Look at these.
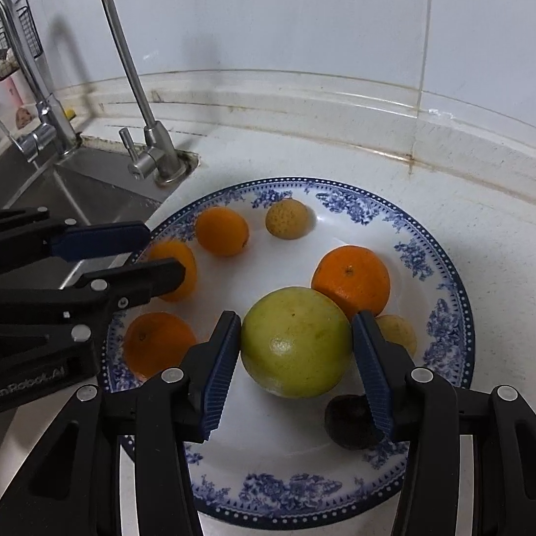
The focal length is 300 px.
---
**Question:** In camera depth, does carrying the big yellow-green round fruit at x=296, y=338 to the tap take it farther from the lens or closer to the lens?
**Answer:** farther

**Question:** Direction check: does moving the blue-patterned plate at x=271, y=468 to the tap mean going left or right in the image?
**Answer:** left

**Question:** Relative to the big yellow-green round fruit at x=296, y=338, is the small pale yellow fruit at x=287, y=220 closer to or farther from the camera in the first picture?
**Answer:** farther

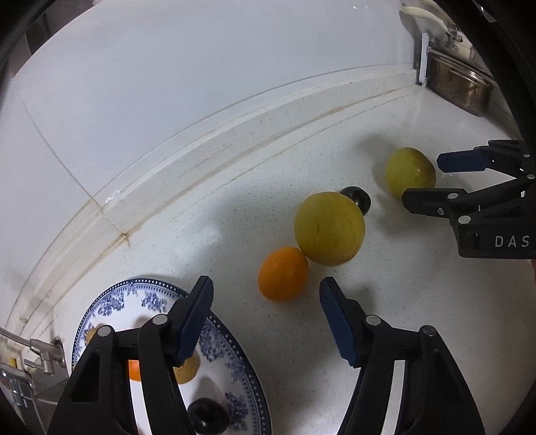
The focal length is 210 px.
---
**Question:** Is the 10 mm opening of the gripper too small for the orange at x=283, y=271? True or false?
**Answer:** True

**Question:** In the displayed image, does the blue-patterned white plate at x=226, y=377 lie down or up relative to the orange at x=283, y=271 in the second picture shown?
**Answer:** down

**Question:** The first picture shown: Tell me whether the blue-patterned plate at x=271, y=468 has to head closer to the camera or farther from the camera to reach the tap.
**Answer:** farther

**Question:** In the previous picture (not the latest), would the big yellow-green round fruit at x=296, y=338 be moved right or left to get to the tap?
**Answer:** left

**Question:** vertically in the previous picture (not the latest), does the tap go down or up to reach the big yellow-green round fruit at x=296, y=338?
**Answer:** down

